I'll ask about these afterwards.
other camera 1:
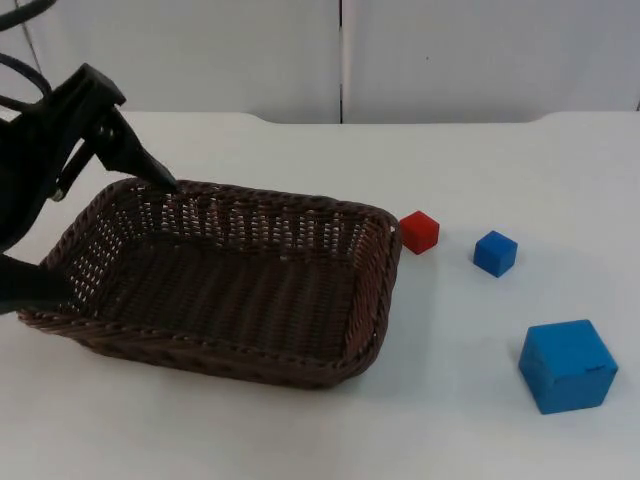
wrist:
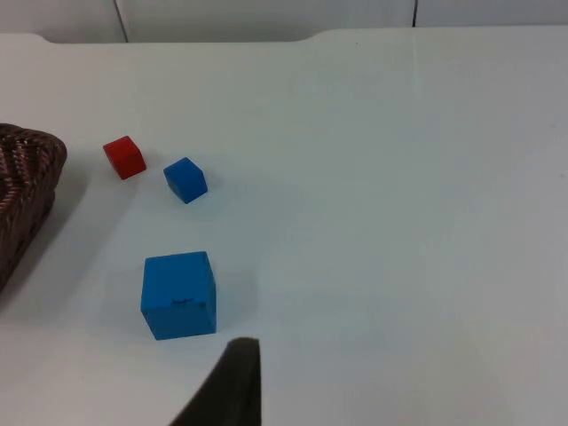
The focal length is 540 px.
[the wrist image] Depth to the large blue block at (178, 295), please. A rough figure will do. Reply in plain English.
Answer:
41 cm, roughly.
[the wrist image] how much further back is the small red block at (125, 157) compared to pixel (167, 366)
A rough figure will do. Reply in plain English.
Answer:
by 13 cm
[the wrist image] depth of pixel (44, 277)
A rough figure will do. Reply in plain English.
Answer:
The depth is 49 cm.
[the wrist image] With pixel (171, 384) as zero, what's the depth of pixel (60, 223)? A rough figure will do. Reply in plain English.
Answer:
12 cm behind.
